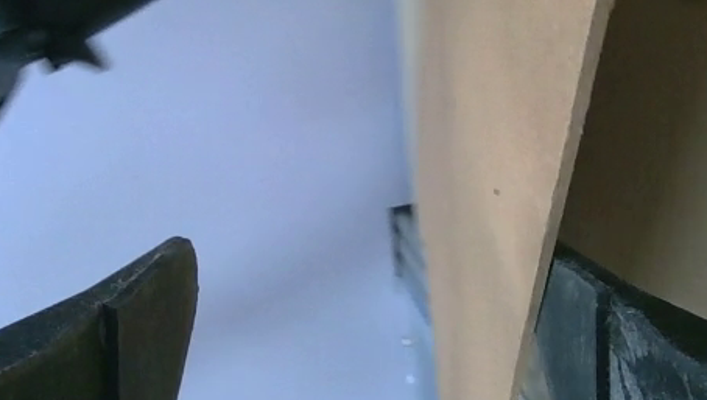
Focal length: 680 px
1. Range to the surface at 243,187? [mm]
564
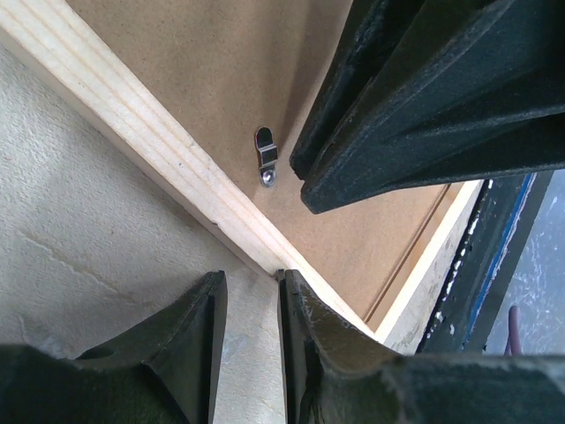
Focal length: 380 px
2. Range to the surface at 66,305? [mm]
118
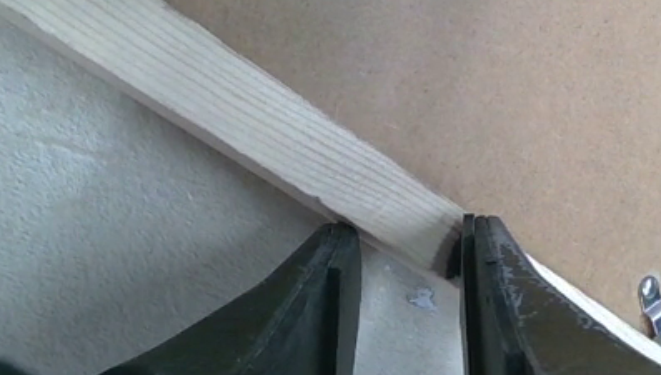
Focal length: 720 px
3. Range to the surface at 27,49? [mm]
129
